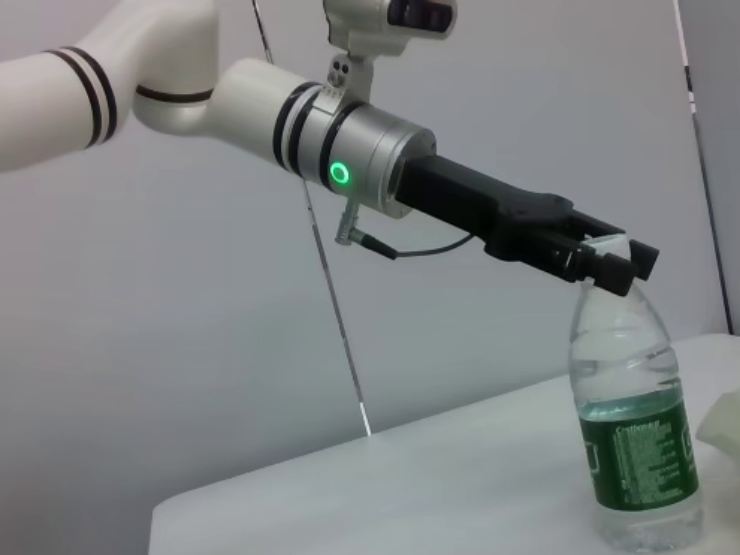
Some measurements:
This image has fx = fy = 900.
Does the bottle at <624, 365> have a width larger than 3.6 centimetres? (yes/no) yes
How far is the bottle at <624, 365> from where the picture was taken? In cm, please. 49.0 centimetres.
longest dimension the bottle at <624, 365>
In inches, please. Roughly 5.8 inches.
